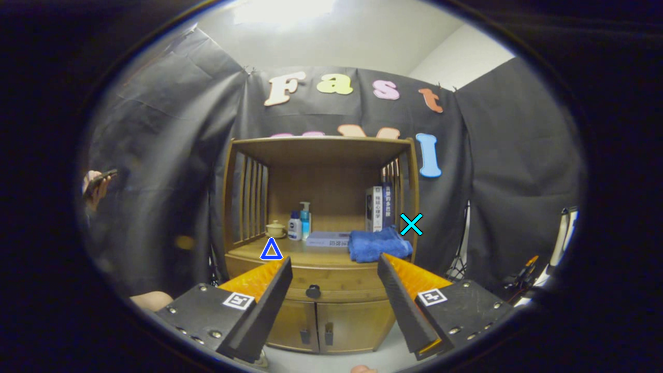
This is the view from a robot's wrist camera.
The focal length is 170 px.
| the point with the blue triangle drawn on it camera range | 20.7 in |
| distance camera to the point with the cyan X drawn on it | 16.9 in |
